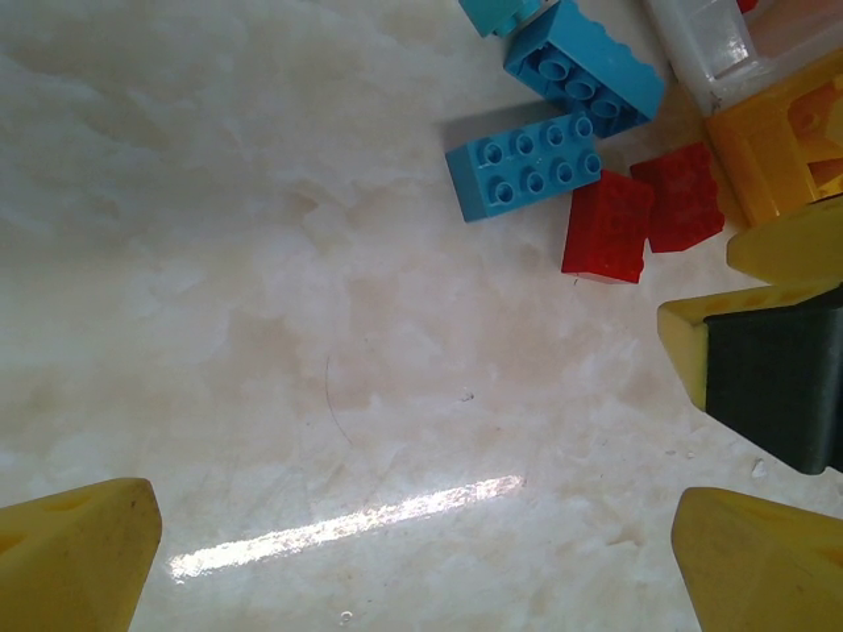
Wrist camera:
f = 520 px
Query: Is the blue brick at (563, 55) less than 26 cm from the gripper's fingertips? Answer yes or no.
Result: Yes.
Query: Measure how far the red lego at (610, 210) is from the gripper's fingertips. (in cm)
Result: 19.0 cm.
